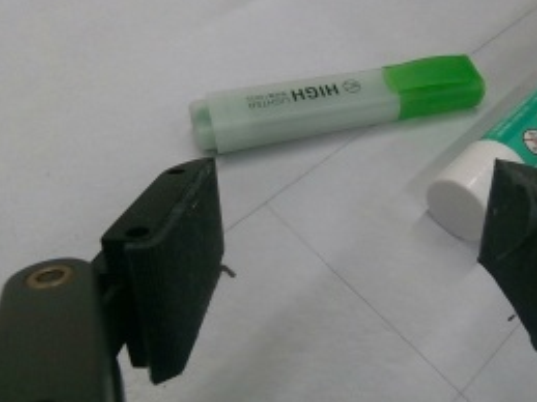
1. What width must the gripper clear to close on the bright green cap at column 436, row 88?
2.3 centimetres
